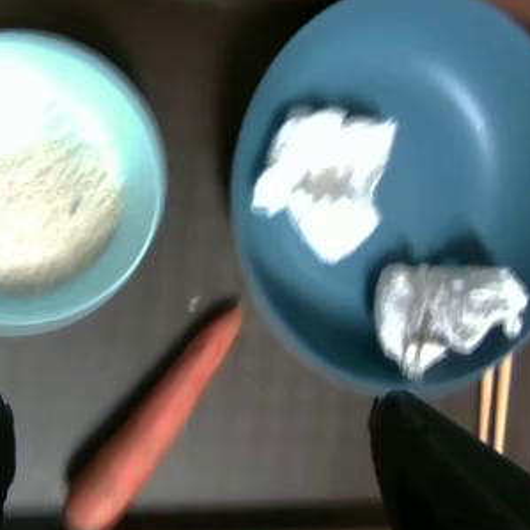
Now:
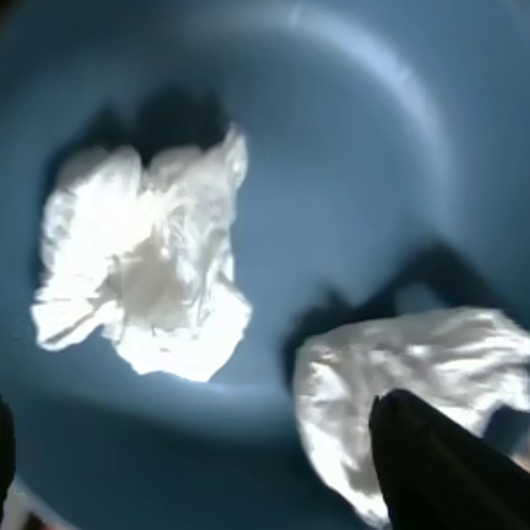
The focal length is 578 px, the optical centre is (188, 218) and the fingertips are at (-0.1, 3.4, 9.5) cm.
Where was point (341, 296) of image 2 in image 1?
[409, 250]
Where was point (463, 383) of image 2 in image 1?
[483, 304]
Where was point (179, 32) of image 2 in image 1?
[370, 59]
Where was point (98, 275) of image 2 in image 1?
[297, 177]
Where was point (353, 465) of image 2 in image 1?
[408, 333]
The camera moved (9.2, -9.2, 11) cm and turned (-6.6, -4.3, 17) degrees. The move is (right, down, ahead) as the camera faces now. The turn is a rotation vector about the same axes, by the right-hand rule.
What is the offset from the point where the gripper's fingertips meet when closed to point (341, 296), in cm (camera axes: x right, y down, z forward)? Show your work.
Same point in image 1: (409, 250)
Lens distortion: small
With the camera's turn undone = (409, 250) rotated by (6.6, 4.3, -17) degrees = (451, 109)
Parallax in y = 109 − 296 = -187 px
Pixels from centre = 109 − 218 = -109 px
Depth = (focal length × move down − pixels from centre × move ahead) / parallax = (578 × (-9.2) − (-109) × 11) / (-187) = (-5317.6 − (-1199)) / (-187) = -4118.6 / (-187) = 22.0 cm
Right of the camera = (x − centre x) × depth / focal length = (341 − 188) × 22.0 / 578 = 5.8 cm
Down from the camera = (y − centre y) × depth / focal length = (296 − 218) × 22.0 / 578 = 3.0 cm
Offset = (right, down, depth) − fingertips = (5.8, 3.0, 22.0) − (-0.1, 3.4, 9.5) = (5.9, -0.4, 12.5) cm
Is that point where the fingertips would close? no
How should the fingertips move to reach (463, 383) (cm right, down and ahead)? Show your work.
Same point in image 1: (483, 304)
Lens distortion: small
With the camera's turn undone = (483, 304) rotated by (6.6, 4.3, -17) degrees = (542, 140)
Parallax in y = 140 − 383 = -243 px
Pixels from centre = 140 − 218 = -78 px
Depth = (focal length × move down − pixels from centre × move ahead) / parallax = (578 × (-9.2) − (-78) × 11) / (-243) = (-5317.6 − (-858)) / (-243) = -4459.6 / (-243) = 18.4 cm
Right of the camera = (x − centre x) × depth / focal length = (463 − 188) × 18.4 / 578 = 8.8 cm
Down from the camera = (y − centre y) × depth / focal length = (383 − 218) × 18.4 / 578 = 5.3 cm
Offset = (right, down, depth) − fingertips = (8.8, 5.3, 18.4) − (-0.1, 3.4, 9.5) = (8.9, 1.9, 8.9) cm
Is that point where the fingertips would close? no
